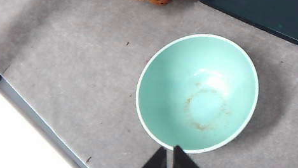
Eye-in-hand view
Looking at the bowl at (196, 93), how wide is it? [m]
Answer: about 0.118 m
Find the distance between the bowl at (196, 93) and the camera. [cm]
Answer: about 32.8 cm
